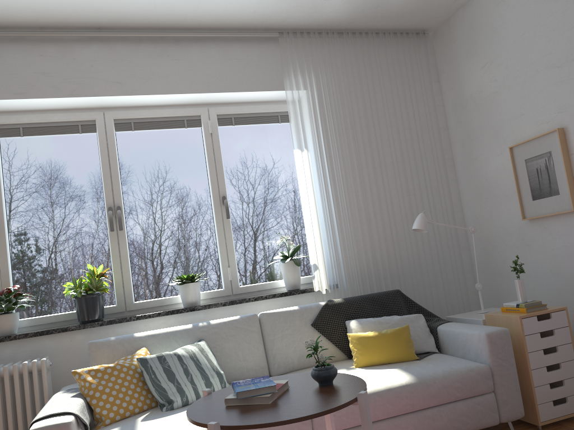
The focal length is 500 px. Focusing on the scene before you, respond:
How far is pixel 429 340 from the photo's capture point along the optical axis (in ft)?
10.1

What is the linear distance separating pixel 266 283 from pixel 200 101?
4.82 ft

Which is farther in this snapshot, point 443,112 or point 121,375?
point 443,112

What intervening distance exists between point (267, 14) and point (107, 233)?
76.1 inches

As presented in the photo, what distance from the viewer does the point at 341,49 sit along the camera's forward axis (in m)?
3.91

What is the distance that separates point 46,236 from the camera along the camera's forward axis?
3433 millimetres

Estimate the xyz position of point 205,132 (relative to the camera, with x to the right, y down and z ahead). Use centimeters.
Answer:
(-62, -70, 381)

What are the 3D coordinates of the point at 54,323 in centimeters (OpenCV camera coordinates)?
(-157, 67, 335)

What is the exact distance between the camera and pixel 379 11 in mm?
3732

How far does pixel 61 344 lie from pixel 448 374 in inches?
92.1

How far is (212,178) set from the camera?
12.4ft

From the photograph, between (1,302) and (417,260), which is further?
(417,260)

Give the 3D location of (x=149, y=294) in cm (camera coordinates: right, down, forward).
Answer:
(-99, 51, 357)

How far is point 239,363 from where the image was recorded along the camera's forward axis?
3028 millimetres

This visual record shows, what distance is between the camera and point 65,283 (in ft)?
11.2

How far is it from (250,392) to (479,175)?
9.59 feet

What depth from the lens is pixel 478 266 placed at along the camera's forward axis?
4008 millimetres

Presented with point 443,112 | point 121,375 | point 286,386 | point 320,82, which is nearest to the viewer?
point 286,386

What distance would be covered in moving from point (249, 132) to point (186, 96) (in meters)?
0.58

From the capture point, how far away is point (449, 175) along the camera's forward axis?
4122mm

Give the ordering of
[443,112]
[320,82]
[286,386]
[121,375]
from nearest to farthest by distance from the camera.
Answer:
[286,386]
[121,375]
[320,82]
[443,112]

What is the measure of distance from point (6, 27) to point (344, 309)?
2.88 meters
